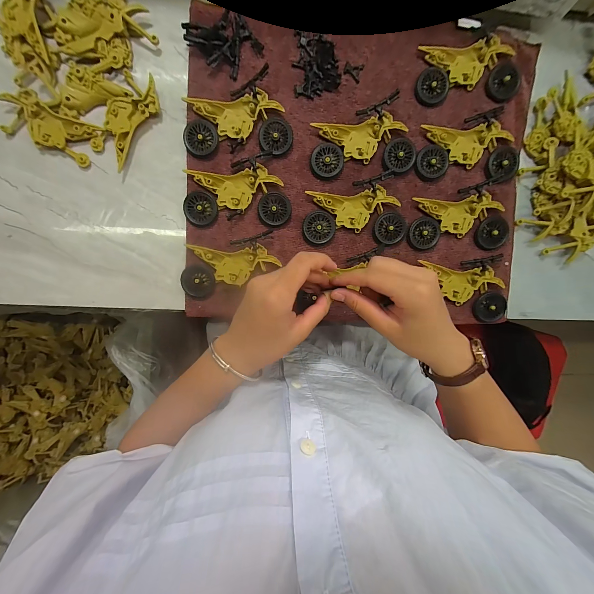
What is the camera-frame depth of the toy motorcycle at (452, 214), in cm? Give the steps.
Edges: (412, 198), (504, 210)
Actual size parallel to the image plane ~ 10.9 cm
Size in pixels = sqrt((504 - 412)**2 + (210 - 198)**2) = 93 px
Focal length ~ 260 px
Depth = focal length * actual size / size in pixels = 260 * 10.9 / 93 = 30.5 cm
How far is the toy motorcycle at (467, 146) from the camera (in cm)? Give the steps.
Edges: (430, 141), (511, 133)
Actual size parallel to the image plane ~ 9.4 cm
Size in pixels = sqrt((511 - 430)**2 + (141 - 133)**2) = 81 px
Depth = focal length * actual size / size in pixels = 260 * 9.4 / 81 = 30.2 cm
